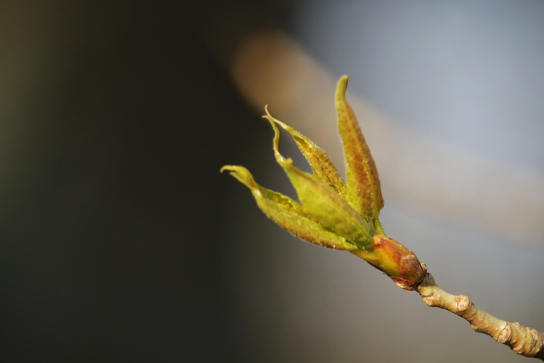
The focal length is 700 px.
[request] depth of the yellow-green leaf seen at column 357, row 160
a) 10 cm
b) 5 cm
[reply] a)
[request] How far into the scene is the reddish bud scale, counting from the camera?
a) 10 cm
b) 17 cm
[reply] a)
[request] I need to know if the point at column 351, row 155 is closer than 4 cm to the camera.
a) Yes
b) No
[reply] b)
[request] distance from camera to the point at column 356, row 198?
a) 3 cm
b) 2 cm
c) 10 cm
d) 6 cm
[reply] c)
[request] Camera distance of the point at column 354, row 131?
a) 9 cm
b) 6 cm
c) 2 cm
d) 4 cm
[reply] a)
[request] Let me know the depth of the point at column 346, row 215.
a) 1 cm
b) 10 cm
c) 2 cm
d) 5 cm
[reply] b)
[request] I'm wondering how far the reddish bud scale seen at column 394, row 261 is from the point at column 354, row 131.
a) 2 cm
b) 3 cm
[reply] a)
